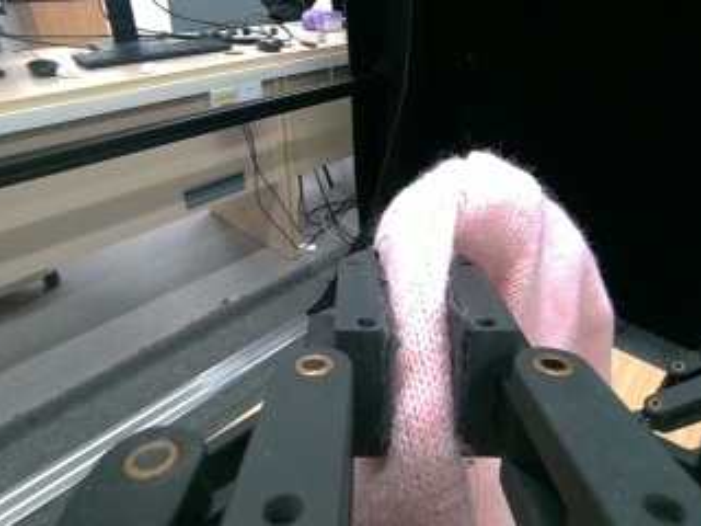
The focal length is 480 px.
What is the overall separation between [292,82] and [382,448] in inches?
60.54

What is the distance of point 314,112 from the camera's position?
1.635 meters

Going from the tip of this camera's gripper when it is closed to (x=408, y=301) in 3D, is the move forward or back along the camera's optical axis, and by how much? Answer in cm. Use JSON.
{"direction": "back", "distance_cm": 2.2}

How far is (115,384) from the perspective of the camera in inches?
50.69

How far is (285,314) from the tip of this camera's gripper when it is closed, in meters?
1.454

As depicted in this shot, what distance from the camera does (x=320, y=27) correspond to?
1.826 meters

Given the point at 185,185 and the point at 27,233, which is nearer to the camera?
the point at 27,233

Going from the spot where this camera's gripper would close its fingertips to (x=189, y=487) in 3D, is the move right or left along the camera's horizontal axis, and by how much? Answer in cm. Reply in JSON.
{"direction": "left", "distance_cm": 3.0}

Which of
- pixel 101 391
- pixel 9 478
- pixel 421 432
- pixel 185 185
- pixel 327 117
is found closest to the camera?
pixel 421 432

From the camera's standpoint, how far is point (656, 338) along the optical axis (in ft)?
4.549

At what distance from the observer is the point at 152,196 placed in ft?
4.362

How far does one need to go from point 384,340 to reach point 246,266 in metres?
1.730

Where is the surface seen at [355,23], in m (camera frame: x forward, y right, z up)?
(1.242, 0.014, 0.629)

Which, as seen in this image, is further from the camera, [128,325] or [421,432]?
[128,325]

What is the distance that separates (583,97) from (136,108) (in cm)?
111.0

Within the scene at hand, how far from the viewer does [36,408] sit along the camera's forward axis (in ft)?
4.005

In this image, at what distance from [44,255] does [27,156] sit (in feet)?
1.577

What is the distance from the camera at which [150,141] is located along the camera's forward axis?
3.021ft

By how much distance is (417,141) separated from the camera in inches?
58.48

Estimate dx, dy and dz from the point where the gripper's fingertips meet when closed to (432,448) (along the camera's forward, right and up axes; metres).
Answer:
(-0.032, 0.003, -0.024)

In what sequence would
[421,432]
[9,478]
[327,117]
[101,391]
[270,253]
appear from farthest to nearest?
[270,253]
[327,117]
[101,391]
[9,478]
[421,432]

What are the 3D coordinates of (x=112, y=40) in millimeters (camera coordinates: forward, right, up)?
(1491, -745, 697)

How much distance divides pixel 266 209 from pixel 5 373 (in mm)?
920

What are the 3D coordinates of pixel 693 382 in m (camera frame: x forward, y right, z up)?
(0.211, 0.155, -0.054)

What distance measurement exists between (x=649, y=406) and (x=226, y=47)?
1550 millimetres

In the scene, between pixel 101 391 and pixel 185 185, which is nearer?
pixel 101 391

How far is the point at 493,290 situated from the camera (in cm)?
8.9
